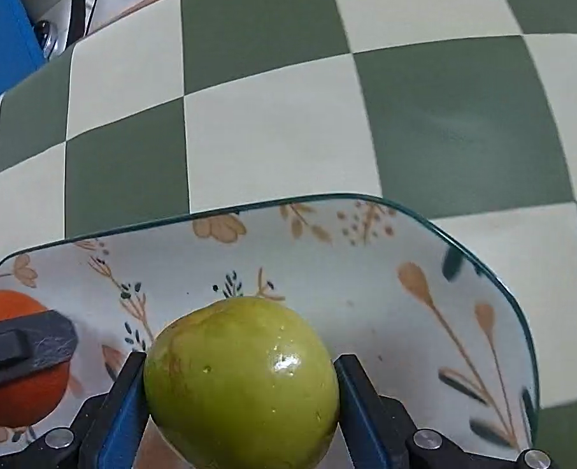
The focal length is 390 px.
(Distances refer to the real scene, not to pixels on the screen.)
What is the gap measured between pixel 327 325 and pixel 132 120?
0.451ft

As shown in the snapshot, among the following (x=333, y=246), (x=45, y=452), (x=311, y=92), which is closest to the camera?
(x=45, y=452)

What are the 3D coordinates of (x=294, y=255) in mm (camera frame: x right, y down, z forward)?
(2, 7, 135)

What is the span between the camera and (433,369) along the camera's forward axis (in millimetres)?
123

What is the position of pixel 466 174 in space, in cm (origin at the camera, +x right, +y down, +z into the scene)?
(6.8, -2.4, 13.9)

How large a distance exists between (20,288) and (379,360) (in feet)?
0.586

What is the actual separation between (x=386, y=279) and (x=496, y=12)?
0.438ft

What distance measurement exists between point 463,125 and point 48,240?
214 millimetres

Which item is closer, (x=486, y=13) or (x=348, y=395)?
(x=348, y=395)

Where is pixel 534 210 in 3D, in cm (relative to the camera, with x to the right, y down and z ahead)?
(9.5, -1.1, 13.0)

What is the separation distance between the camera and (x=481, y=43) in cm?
14.1

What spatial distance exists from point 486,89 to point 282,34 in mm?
94

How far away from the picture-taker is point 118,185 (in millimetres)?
180

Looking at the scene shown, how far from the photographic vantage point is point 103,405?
80 mm

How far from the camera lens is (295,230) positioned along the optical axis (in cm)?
13.0

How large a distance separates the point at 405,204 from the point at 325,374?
76mm

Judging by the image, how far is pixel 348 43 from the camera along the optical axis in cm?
15.7

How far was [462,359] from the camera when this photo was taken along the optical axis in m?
0.117

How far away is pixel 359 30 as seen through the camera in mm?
156

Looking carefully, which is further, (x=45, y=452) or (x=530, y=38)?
(x=530, y=38)

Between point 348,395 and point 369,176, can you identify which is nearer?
point 348,395

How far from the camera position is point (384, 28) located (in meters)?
0.153

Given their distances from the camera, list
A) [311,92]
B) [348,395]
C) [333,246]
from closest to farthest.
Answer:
[348,395], [333,246], [311,92]
